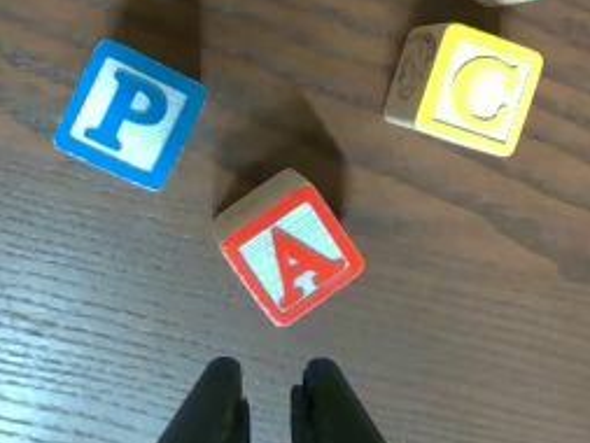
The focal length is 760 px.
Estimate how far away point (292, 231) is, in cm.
20.0
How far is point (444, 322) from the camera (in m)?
0.241
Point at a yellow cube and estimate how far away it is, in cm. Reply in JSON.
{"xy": [462, 87], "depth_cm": 20.3}
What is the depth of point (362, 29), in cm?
22.9
